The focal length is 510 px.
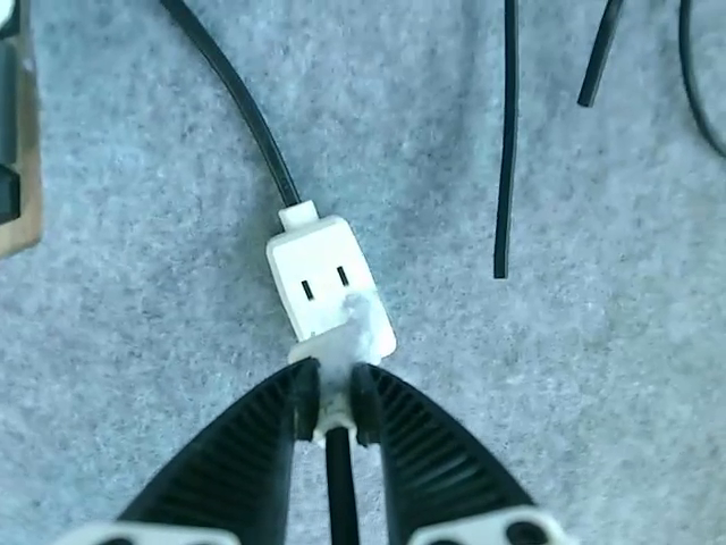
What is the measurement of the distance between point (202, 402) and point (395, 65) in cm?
13.2

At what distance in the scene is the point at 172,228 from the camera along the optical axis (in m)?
0.164

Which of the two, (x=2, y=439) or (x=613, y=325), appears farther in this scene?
(x=613, y=325)

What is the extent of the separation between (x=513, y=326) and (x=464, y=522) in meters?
0.133

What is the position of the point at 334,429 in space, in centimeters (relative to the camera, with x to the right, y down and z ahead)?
(-0.9, 3.5, 11.5)

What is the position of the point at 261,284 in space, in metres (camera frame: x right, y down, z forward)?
(-0.039, 0.004, 0.175)

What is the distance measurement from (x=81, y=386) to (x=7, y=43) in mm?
104

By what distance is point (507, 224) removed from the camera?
171mm

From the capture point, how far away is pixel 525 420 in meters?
0.213

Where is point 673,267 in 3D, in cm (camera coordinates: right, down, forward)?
(12.4, -0.2, 21.3)

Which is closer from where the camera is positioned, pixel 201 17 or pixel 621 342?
pixel 201 17

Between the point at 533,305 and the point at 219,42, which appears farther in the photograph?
the point at 533,305

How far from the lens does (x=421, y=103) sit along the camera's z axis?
0.564 ft

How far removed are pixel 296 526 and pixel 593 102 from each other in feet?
0.627

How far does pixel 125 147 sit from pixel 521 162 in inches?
5.19

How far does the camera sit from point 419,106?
0.564ft

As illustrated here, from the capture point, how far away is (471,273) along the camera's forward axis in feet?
0.626

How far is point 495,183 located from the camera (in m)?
0.185

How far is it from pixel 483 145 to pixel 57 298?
0.149m

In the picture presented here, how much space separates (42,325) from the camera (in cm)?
16.1

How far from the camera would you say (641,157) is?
0.648 feet
